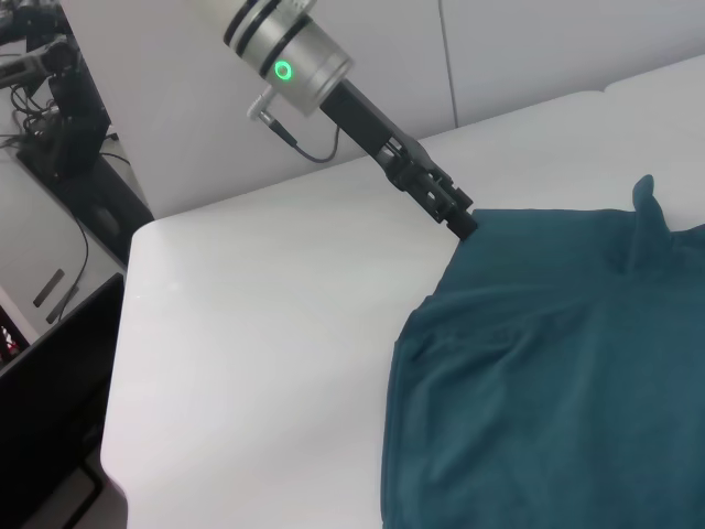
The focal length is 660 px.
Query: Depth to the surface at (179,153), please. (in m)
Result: 0.794 m.
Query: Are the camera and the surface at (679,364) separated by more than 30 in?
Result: No.
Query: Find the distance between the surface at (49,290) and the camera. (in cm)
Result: 177.2 cm.
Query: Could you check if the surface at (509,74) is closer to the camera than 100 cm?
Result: Yes.
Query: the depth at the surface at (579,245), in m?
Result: 0.554 m.
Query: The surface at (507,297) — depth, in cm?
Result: 51.7 cm.
